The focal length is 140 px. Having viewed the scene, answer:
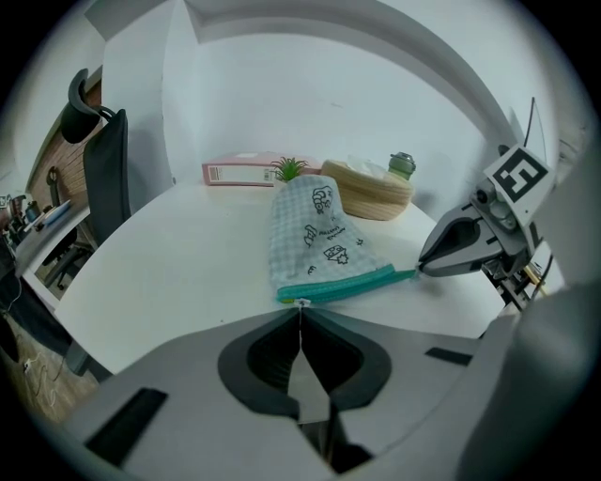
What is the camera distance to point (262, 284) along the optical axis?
138 mm

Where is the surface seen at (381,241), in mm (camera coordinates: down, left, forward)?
(6, -139, 221)

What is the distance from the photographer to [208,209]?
23.9 centimetres

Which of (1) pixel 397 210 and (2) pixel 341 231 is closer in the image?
(2) pixel 341 231

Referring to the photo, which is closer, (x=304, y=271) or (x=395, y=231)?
(x=304, y=271)

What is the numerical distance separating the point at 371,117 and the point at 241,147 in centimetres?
57.6

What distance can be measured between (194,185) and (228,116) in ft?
1.192

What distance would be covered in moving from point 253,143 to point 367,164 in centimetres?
47.9

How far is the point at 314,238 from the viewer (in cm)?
15.7

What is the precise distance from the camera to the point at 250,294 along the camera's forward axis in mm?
127

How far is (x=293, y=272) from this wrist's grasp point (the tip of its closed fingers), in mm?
36

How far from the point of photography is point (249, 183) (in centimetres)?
34.5

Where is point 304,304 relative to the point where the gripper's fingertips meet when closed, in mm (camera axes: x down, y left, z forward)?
(7, 3, 11)

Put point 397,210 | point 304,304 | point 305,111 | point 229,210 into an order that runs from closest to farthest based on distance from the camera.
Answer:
point 304,304 < point 229,210 < point 397,210 < point 305,111

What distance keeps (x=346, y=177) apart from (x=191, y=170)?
63.7 cm

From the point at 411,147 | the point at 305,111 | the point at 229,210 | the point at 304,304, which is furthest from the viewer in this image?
the point at 411,147

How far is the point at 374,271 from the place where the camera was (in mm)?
133

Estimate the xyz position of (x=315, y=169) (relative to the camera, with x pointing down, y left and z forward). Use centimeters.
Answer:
(-17.1, -3.8, 33.0)

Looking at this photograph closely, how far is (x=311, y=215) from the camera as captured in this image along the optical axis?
160 millimetres

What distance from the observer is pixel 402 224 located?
290mm

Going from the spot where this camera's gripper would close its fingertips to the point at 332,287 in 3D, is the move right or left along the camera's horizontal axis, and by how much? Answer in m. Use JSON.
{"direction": "right", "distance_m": 0.023}

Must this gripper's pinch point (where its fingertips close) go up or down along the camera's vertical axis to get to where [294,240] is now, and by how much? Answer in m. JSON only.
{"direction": "up", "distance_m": 0.052}

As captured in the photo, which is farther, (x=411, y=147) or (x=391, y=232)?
(x=411, y=147)

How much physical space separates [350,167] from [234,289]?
33.8 centimetres

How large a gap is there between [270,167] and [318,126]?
36.7 centimetres

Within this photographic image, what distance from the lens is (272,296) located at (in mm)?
129

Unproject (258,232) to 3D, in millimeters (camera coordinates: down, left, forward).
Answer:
(-9, 60, 204)
